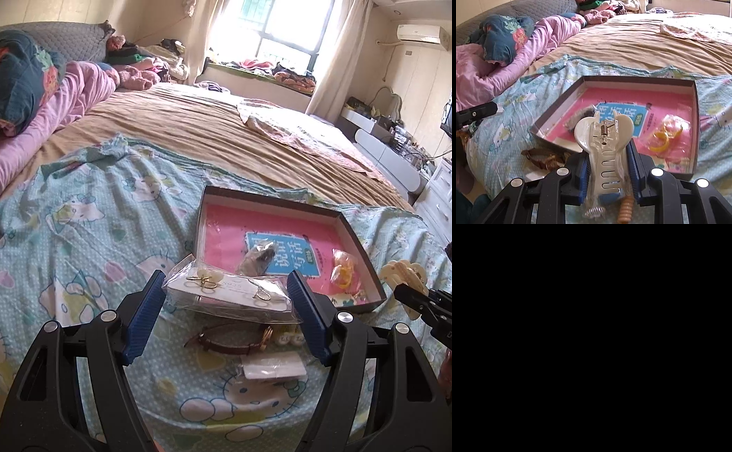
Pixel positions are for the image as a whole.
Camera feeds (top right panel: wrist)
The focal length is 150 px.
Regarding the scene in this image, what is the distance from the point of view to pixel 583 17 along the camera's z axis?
148.0 cm

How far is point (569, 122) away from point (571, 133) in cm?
2.6

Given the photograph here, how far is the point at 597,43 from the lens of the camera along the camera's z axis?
799 millimetres

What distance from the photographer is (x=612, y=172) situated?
0.294 ft

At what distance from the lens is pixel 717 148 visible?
186 millimetres

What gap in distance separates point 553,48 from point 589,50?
0.390 meters

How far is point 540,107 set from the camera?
0.431m

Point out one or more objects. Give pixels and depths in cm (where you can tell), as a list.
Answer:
- orange spiral hair tie [626, 211]
- shallow brown box [696, 116]: 23.0 cm

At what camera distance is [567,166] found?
9.2 cm

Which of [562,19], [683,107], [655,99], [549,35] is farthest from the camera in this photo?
[562,19]

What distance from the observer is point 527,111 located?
17.38 inches

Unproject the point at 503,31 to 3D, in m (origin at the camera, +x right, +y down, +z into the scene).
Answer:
(-0.432, -0.363, 0.548)

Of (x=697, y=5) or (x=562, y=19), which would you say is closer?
(x=562, y=19)

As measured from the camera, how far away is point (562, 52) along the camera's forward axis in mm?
850

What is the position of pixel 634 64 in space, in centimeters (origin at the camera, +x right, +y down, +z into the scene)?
(14.0, -16.7, 50.2)

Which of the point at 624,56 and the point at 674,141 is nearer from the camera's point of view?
the point at 674,141

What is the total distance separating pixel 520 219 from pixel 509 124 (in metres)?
0.410

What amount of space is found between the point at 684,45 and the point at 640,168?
651 millimetres
